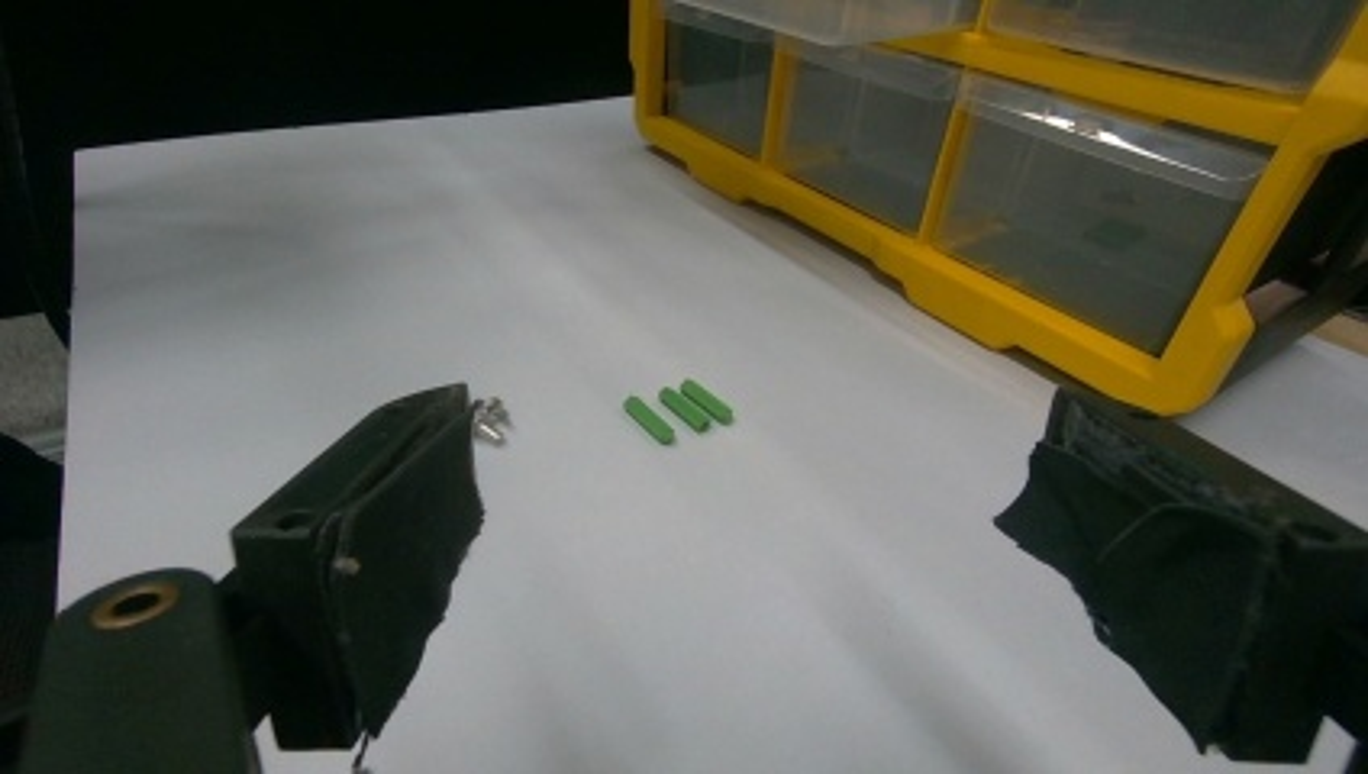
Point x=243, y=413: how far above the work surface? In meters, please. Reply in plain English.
It's 0.000 m up.
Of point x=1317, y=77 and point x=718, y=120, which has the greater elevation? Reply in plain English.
Point x=1317, y=77 is higher.
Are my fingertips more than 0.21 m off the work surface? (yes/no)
No.
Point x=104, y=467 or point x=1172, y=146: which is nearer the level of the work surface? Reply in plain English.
Point x=104, y=467 is lower.
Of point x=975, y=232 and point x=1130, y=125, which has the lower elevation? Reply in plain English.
Point x=975, y=232 is lower.
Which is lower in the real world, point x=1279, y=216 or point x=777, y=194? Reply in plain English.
It's point x=777, y=194.
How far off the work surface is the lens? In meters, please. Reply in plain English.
The camera is at 0.167 m.
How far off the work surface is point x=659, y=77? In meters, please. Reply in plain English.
Its height is 0.048 m.
